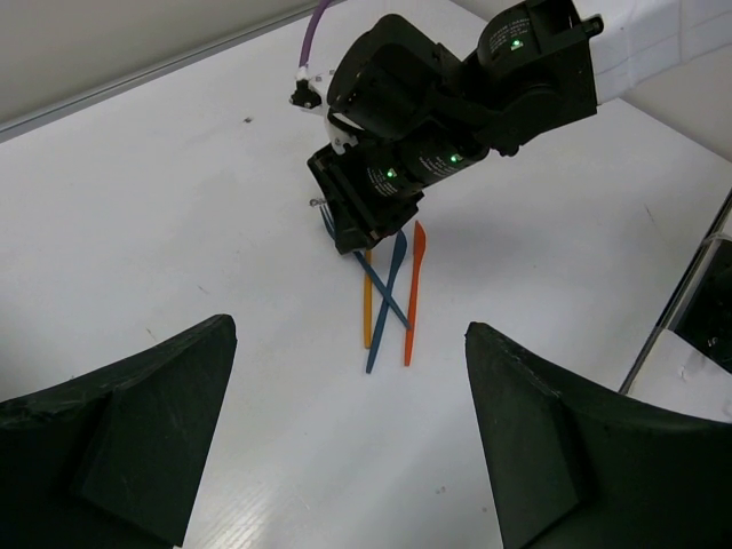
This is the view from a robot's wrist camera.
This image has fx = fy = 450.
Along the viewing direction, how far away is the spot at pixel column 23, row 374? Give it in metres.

~0.387 metres

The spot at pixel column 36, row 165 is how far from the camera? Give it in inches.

~20.1 inches

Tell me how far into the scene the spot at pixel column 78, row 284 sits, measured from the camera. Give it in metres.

~0.440 metres

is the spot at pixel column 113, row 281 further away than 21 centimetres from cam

yes

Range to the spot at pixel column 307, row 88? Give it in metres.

~0.385 metres

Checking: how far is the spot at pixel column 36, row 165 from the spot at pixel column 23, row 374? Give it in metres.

~0.259 metres

